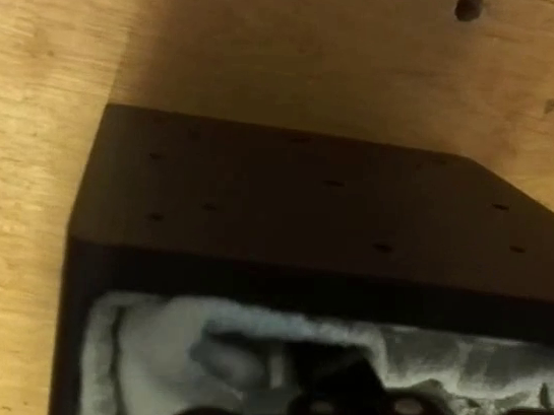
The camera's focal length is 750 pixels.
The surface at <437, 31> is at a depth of 27.6 centimeters.
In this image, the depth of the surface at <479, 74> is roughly 28.3 centimeters.
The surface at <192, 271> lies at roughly 14.5 centimeters from the camera.
